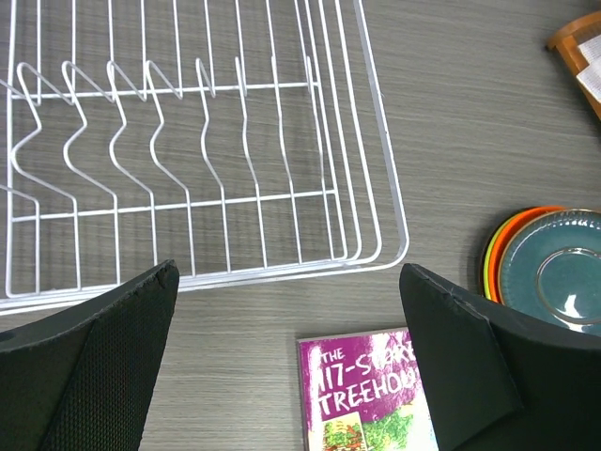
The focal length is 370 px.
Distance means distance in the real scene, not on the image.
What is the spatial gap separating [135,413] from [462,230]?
0.34 m

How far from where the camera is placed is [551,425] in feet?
0.22

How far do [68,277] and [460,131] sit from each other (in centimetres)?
40.9

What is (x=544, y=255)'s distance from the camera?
35.5 cm

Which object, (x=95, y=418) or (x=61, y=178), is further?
(x=61, y=178)

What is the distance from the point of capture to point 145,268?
12.59 inches

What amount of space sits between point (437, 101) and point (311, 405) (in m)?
0.33

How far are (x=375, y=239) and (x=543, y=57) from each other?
0.32 metres

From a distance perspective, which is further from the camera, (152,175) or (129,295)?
(152,175)

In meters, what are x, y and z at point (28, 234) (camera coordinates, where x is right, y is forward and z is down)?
(-0.232, 0.310, 0.006)

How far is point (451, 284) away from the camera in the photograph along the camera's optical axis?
0.391ft

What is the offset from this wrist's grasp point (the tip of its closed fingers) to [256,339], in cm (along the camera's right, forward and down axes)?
(-3.6, 17.3, 8.0)

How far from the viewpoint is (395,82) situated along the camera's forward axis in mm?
399

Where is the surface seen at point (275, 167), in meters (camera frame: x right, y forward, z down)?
(-0.025, 0.358, -0.058)

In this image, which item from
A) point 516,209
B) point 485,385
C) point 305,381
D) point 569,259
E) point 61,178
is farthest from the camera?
point 516,209

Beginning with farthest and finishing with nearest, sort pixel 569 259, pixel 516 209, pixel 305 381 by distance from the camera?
pixel 516 209
pixel 569 259
pixel 305 381

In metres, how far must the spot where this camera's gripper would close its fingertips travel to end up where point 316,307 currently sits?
0.20

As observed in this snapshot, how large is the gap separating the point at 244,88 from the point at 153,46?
0.10 m

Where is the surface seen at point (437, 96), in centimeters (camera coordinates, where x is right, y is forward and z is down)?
(14.9, 40.3, -14.4)

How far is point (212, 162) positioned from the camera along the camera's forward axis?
34.9 centimetres

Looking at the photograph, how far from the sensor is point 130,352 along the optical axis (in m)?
0.11

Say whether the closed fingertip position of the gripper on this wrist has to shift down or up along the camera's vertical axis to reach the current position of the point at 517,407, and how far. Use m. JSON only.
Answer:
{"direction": "down", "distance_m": 0.018}

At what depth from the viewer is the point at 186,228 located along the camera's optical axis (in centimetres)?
33.2

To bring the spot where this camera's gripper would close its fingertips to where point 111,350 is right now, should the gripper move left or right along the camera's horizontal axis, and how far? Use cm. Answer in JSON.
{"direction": "left", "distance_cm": 4.6}

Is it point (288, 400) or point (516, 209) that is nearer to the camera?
point (288, 400)

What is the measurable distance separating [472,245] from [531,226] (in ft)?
0.18

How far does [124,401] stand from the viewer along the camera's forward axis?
0.334ft
